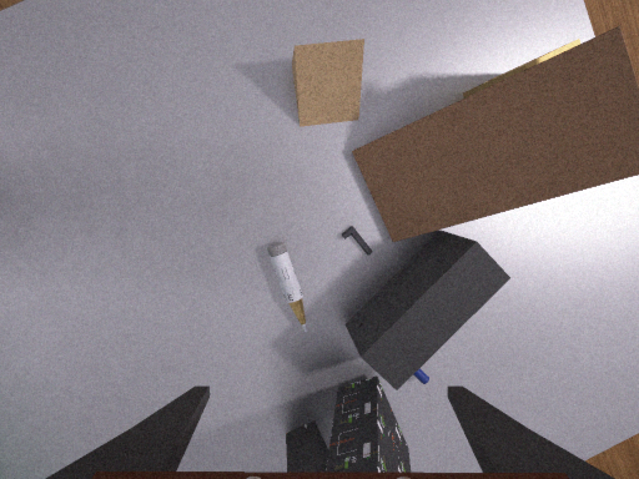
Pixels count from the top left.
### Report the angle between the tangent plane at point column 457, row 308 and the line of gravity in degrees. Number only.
90

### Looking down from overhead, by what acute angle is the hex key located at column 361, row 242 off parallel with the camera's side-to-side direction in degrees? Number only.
51

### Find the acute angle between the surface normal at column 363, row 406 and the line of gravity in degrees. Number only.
90

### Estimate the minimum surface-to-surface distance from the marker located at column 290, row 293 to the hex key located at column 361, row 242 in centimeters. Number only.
5.9

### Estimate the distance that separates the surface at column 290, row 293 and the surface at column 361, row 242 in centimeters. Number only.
9.2

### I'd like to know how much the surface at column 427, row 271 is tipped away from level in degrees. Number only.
90

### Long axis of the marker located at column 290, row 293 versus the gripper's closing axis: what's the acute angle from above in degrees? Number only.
72

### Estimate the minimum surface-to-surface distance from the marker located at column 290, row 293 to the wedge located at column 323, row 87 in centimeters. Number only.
11.8

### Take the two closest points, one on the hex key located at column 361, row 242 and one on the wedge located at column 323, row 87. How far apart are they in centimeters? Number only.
10.7

